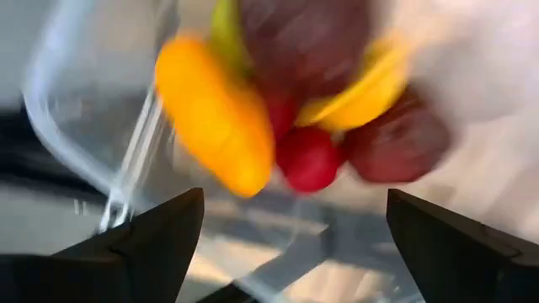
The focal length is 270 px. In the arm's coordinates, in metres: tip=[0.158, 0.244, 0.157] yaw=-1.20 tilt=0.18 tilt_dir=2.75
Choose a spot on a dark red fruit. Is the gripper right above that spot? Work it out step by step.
Dark red fruit: pixel (309, 156)
Where the gripper would land: (303, 109)
Offset right in the picture: about 0.007 m
Offset up in the picture: about -0.039 m
Picture right, in the arm's axes = (cos(yaw), sin(yaw)) = (cos(-1.20), sin(-1.20)) = (0.362, -0.932)
Picture up, in the arm's axes = (-sin(yaw), cos(yaw)) = (0.932, 0.362)
Move = offset right * picture right + offset up * picture up = 0.007 * (0.362, -0.932) + (-0.039) * (0.932, 0.362) = (-0.034, -0.021) m
Target = tip + move = (0.158, 0.244) + (-0.034, -0.021) = (0.124, 0.223) m
Distance to move = sqrt((-0.034)^2 + (-0.021)^2) = 0.040 m
Lined up (within 0.02 m)? 0.040 >= 0.02, so no
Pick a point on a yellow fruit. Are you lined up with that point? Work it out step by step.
Yellow fruit: pixel (341, 113)
Where the gripper would land: (303, 109)
Offset right in the picture: about 0.027 m
Offset up in the picture: about 0.001 m
Picture right, in the arm's axes = (cos(yaw), sin(yaw)) = (cos(-1.20), sin(-1.20)) = (0.362, -0.932)
Picture up, in the arm's axes = (-sin(yaw), cos(yaw)) = (0.932, 0.362)
Move = offset right * picture right + offset up * picture up = 0.027 * (0.362, -0.932) + 0.001 * (0.932, 0.362) = (0.011, -0.025) m
Target = tip + move = (0.158, 0.244) + (0.011, -0.025) = (0.169, 0.219) m
Distance to move = sqrt(0.011^2 + (-0.025)^2) = 0.027 m
Lined up (within 0.02 m)? 0.027 >= 0.02, so no
